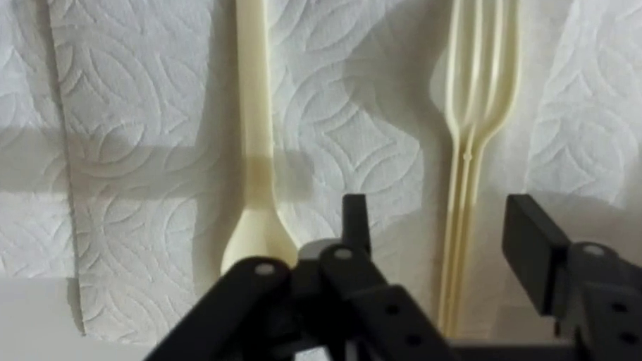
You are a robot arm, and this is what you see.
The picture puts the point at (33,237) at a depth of 23.0 centimetres.
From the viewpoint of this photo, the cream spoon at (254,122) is 19.1 centimetres away.
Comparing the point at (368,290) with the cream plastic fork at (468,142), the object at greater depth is the cream plastic fork at (468,142).
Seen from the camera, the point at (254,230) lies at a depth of 21.0 centimetres.
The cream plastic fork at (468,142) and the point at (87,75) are 14.3 centimetres apart.
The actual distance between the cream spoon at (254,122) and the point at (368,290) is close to 10.3 centimetres.
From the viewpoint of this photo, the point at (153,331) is 24.4 centimetres away.
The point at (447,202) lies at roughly 19.9 centimetres from the camera.
